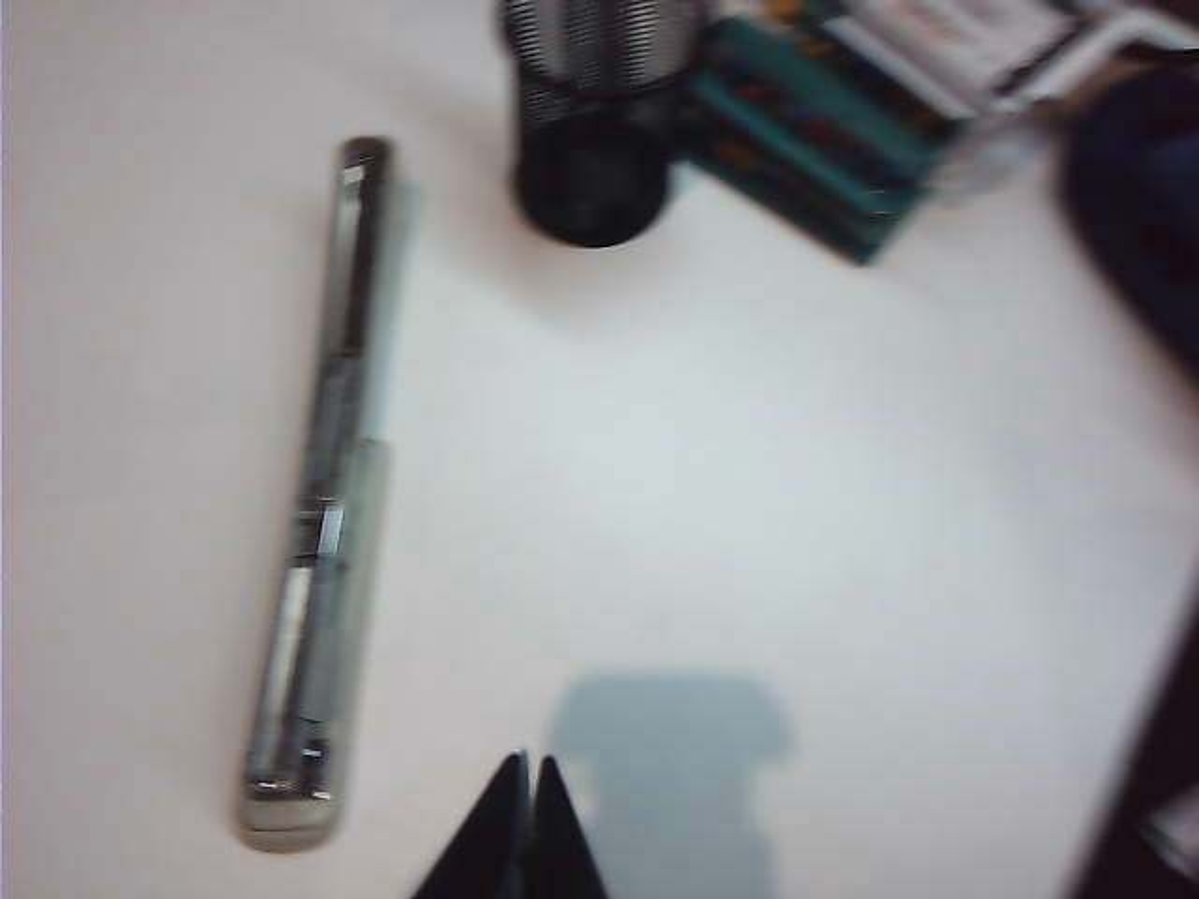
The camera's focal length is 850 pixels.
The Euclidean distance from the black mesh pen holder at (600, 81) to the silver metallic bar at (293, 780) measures 0.286 m.
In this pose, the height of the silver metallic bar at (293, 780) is 0.041 m.
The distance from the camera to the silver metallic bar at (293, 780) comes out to 0.308 m.
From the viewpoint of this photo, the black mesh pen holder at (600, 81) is 0.335 m away.
